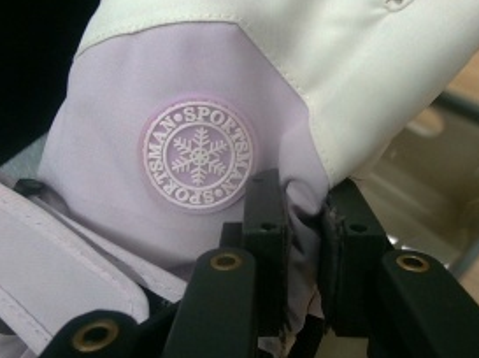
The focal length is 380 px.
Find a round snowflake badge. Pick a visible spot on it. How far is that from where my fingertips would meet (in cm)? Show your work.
Where the fingertips would meet: pixel (289, 207), depth ≈ 11.2 cm
Round snowflake badge: pixel (199, 146), depth ≈ 9.2 cm
Forward = object depth - fingertip depth = 9.2 - 11.2 = -2.0 cm
Right of the fingertips ≈ -2.3 cm
Down from the fingertips ≈ -1.6 cm
Total distance = √(forward² + right² + down²) = √((-2.0)² + (-2.3)² + (-1.6)²) = 3.4 cm
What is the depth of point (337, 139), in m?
0.089
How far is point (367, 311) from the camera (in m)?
0.078
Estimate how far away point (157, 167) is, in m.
0.094
